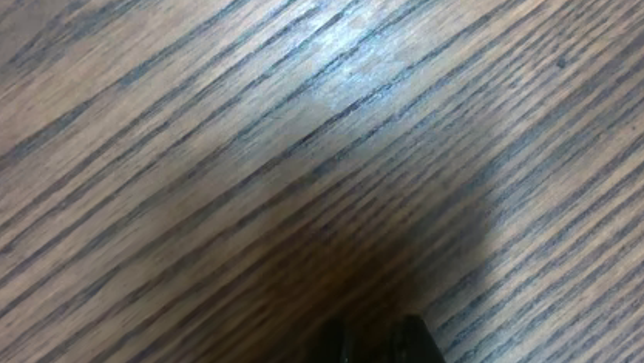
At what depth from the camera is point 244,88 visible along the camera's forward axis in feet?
0.322

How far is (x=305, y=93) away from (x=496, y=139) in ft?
0.127

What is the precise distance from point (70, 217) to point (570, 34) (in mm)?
104

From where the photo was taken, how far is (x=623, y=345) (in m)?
0.096

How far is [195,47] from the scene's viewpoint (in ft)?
0.322

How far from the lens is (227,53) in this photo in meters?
0.098

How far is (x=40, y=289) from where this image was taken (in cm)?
10.1

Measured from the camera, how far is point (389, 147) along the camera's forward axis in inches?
3.83

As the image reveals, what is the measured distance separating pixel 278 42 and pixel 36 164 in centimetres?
5.2

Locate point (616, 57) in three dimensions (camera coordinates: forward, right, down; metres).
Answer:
(0.095, 0.059, -0.025)

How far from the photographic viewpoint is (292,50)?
0.098 metres

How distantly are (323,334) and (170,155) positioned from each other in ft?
0.147

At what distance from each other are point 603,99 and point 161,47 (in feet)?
0.287

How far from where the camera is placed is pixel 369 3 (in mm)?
97

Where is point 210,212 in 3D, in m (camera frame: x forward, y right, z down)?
(0.099, -0.021, 0.006)

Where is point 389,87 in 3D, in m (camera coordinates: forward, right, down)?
(0.097, 0.013, -0.018)

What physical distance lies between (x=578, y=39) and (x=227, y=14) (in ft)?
0.228

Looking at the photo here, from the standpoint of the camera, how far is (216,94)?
0.098 meters
